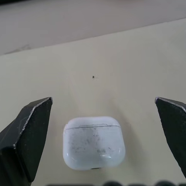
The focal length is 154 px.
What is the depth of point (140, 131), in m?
0.147
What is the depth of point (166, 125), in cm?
8.8
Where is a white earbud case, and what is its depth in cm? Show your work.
Pixel: (94, 142)
Edge pixels: (62, 144), (124, 142)
Size in pixels = sqrt((124 - 62)^2 + (144 - 142)^2) = 62 px
Physical size ≈ 5.2 cm
Distance from the camera = focal length * physical size / size in pixels = 154 * 5.2 / 62 = 12.9 cm
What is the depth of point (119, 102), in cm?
17.2
